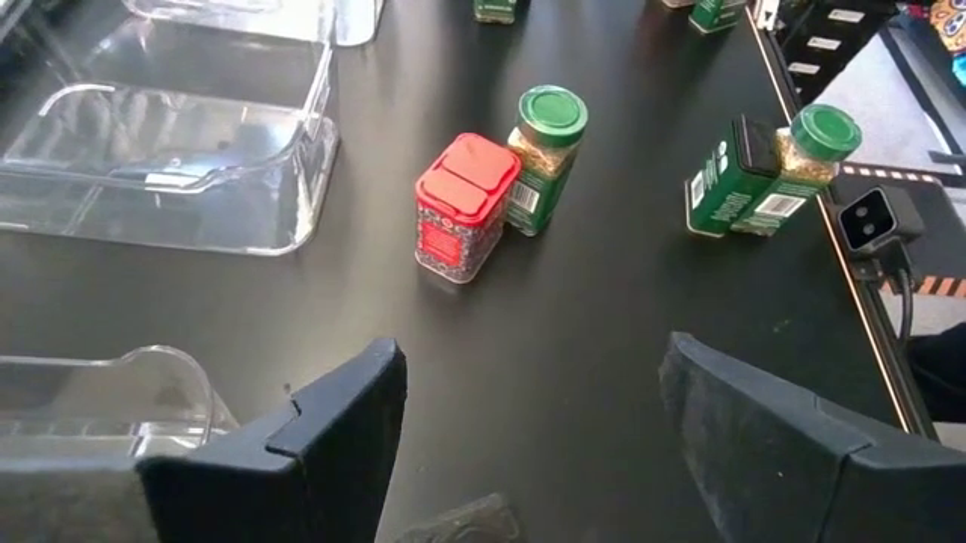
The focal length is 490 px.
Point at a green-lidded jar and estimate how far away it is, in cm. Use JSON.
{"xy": [551, 121], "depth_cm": 29.7}
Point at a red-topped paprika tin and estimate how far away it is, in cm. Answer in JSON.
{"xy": [464, 186], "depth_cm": 29.2}
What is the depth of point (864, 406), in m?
0.35
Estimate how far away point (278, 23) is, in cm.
46.6
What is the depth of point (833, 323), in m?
0.38
